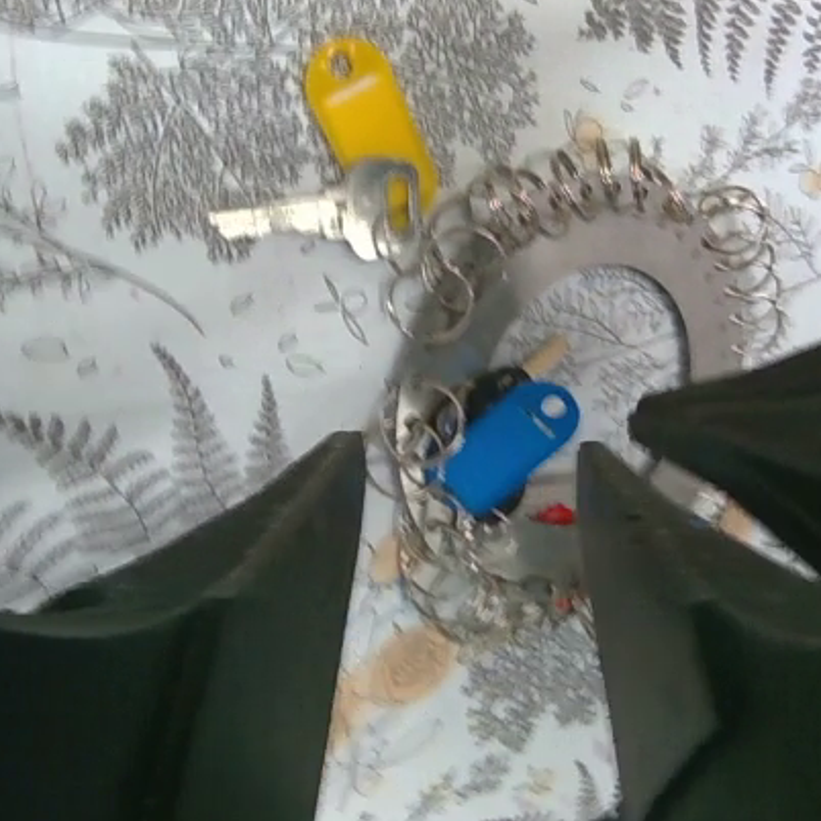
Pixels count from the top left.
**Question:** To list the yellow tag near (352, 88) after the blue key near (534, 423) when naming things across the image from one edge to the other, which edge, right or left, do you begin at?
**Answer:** right

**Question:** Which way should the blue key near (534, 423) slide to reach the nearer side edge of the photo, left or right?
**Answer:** right

